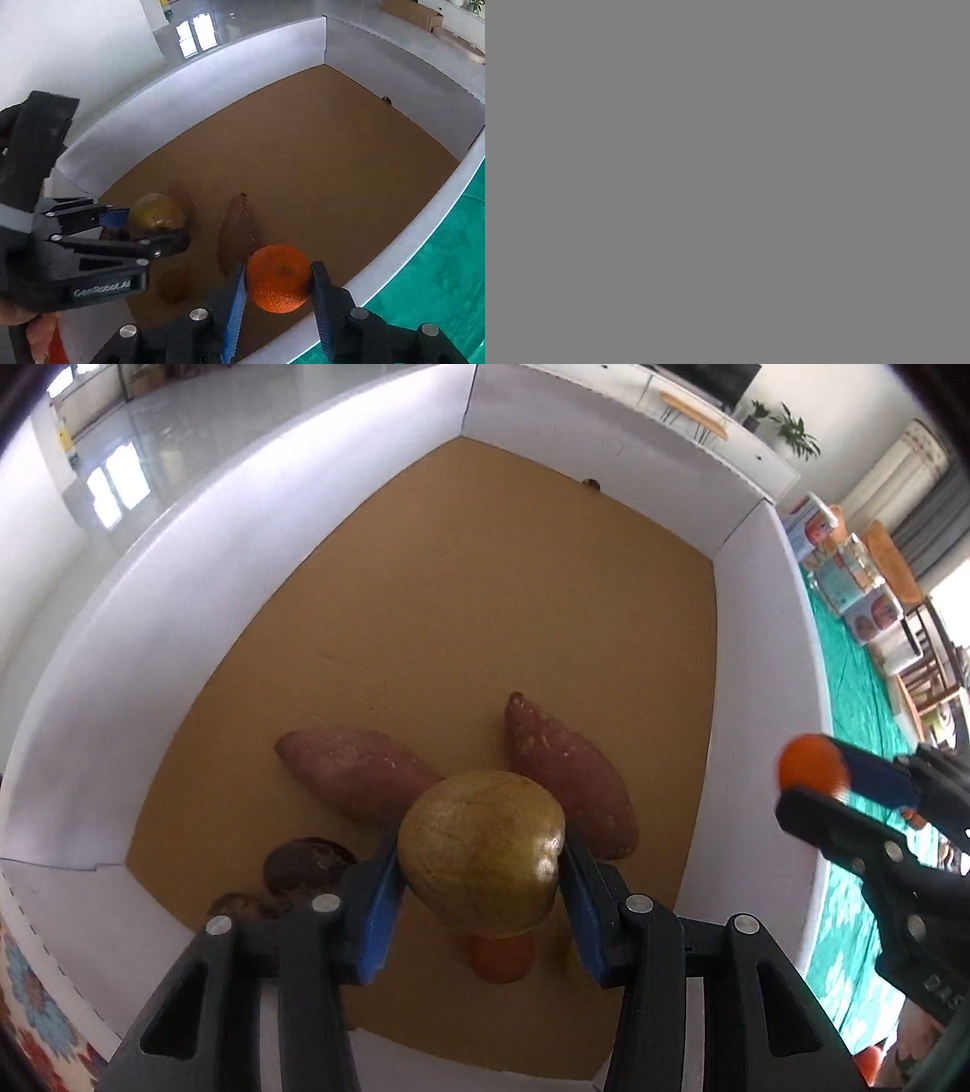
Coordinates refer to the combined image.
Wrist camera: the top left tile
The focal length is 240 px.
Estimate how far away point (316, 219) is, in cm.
23.4
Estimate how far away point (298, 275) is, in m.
0.110
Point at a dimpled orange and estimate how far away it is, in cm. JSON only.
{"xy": [278, 277], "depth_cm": 10.8}
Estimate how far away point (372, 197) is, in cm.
23.9
